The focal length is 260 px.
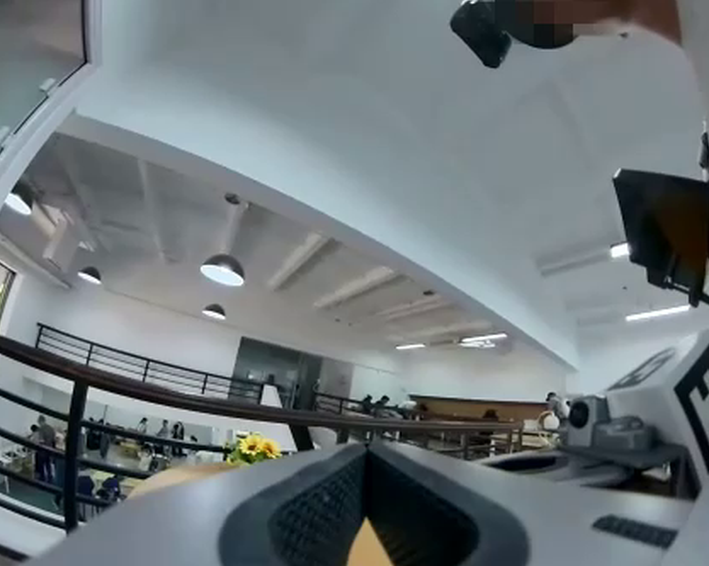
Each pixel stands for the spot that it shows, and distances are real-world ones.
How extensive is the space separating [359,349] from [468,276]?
5.40 m

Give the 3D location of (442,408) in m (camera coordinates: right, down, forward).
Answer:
(2.412, 3.378, 6.214)

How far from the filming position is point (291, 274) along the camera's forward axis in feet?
18.80

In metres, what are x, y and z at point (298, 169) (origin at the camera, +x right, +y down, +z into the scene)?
(-0.348, -0.716, 1.562)

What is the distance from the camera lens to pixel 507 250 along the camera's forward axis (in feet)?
10.29

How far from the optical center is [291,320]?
21.813 feet

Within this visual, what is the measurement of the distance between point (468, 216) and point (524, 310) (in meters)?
1.47

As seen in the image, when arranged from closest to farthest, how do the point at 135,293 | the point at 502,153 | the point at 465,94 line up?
the point at 465,94, the point at 502,153, the point at 135,293

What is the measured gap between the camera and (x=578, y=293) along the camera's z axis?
13.315 ft

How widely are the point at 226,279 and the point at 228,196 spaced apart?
2.993 feet

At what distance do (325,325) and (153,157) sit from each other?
615.6cm

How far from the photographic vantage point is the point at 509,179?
2.78 m

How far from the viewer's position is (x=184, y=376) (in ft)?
17.21

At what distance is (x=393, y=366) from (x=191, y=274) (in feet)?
20.23

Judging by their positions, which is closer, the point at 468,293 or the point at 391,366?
the point at 468,293

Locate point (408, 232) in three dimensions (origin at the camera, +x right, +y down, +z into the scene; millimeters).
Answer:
(415, -399, 1968)

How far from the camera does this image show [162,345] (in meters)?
5.16

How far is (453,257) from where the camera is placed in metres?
2.23

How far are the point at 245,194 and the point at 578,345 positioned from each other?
6.68 metres

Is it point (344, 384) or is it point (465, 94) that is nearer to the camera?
point (465, 94)

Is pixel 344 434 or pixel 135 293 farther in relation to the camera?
pixel 135 293

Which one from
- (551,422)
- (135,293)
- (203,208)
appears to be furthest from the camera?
(135,293)

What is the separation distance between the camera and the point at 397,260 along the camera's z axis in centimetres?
190.0
